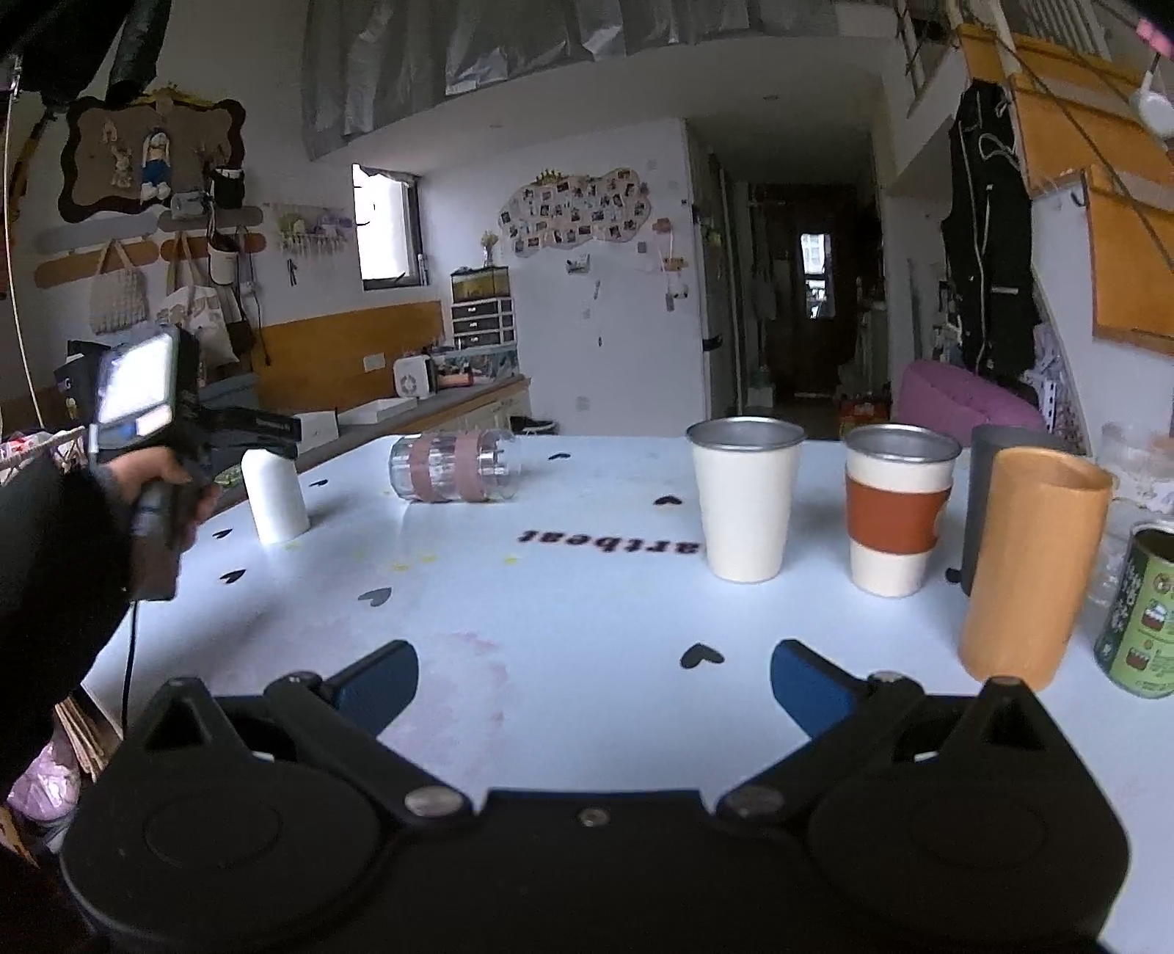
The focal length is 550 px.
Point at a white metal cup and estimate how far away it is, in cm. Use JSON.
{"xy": [745, 500], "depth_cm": 34.5}
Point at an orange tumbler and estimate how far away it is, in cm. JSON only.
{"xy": [1028, 577], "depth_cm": 20.1}
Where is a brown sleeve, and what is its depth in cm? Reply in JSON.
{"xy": [897, 511], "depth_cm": 30.0}
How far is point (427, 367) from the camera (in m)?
2.751
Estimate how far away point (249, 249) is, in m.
1.892
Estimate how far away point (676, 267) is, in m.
2.714
